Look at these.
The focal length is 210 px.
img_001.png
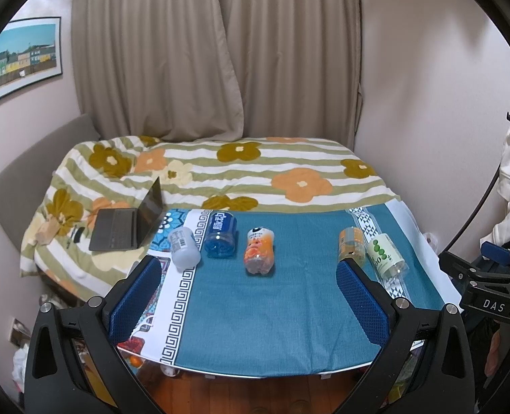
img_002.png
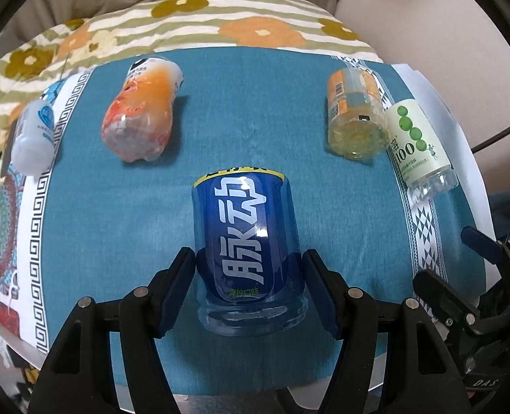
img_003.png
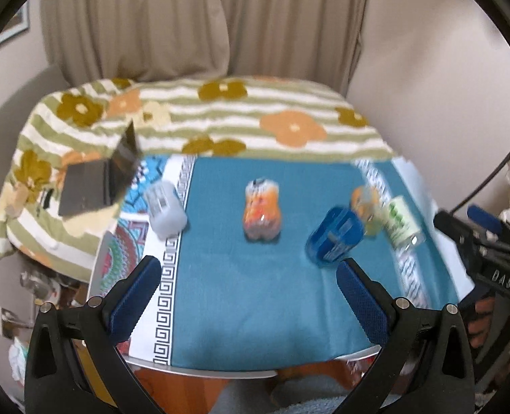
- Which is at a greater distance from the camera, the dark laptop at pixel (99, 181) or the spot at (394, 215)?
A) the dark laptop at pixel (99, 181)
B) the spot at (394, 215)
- A) the dark laptop at pixel (99, 181)
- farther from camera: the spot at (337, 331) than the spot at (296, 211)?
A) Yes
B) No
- B) No
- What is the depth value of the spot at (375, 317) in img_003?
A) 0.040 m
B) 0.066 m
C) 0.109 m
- B) 0.066 m
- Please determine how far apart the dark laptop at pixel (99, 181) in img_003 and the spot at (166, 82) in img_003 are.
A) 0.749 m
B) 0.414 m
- A) 0.749 m
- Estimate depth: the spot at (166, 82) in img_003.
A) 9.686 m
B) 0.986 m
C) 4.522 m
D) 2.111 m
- B) 0.986 m
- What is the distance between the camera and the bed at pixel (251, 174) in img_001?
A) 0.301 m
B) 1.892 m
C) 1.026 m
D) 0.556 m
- C) 1.026 m
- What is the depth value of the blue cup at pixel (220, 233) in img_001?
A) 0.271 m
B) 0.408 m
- B) 0.408 m
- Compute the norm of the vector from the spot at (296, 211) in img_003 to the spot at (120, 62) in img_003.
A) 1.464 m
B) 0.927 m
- A) 1.464 m
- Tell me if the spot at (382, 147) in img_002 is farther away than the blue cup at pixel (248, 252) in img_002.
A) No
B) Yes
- B) Yes
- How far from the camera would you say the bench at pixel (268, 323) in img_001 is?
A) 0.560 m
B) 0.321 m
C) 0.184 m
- B) 0.321 m
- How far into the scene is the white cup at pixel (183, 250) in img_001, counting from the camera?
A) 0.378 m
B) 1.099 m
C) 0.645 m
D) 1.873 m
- A) 0.378 m
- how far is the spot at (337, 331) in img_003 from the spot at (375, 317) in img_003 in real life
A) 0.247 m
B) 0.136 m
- A) 0.247 m
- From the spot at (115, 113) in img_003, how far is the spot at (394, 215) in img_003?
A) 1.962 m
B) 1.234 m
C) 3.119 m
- B) 1.234 m
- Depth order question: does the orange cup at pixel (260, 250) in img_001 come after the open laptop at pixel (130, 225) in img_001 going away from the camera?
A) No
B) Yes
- A) No
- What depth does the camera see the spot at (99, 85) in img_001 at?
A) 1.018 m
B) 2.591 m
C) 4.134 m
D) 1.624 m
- A) 1.018 m
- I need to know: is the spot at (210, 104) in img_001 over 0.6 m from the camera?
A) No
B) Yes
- B) Yes
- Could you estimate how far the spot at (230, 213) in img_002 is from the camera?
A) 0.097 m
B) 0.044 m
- A) 0.097 m
